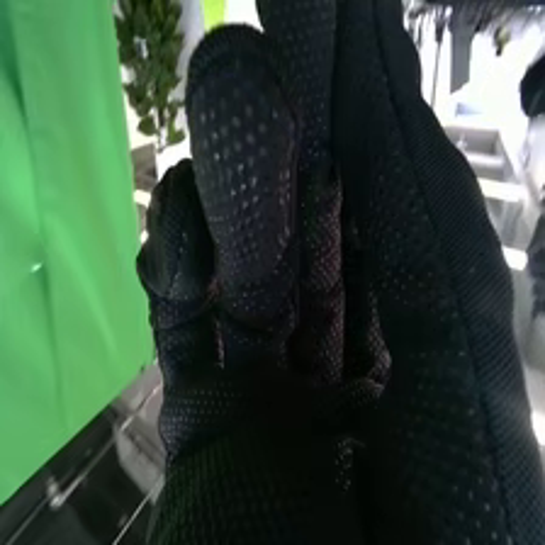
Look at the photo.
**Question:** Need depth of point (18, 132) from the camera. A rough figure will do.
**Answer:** 93cm

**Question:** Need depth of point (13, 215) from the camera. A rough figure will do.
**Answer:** 94cm

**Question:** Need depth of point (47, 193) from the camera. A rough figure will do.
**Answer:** 101cm

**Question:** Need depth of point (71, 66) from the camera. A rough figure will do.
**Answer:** 104cm

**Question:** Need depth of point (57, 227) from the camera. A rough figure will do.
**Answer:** 104cm

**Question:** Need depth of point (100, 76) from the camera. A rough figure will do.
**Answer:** 113cm

